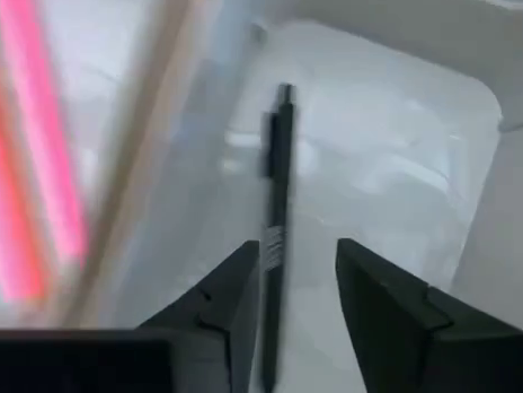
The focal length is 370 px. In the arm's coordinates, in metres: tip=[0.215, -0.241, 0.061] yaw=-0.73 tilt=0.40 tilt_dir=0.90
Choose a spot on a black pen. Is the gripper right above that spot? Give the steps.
Black pen: pixel (276, 201)
Going straight down, the gripper lands at: (287, 236)
Error right in the image ~ -0.005 m
Error up in the image ~ 0.016 m
Image right, in the arm's axes = (cos(yaw), sin(yaw)) = (cos(-0.73), sin(-0.73)) = (0.745, -0.667)
Image up, in the arm's axes = (-sin(yaw), cos(yaw)) = (0.667, 0.745)
Move = error right * image right + error up * image up = -0.005 * (0.745, -0.667) + 0.016 * (0.667, 0.745) = (0.007, 0.015) m
Target = tip + move = (0.215, -0.241) + (0.007, 0.015) = (0.222, -0.226) m
Length of the move = sqrt(0.007**2 + 0.015**2) = 0.017 m
Lined up (within 0.02 m)? 0.017 < 0.02, so yes
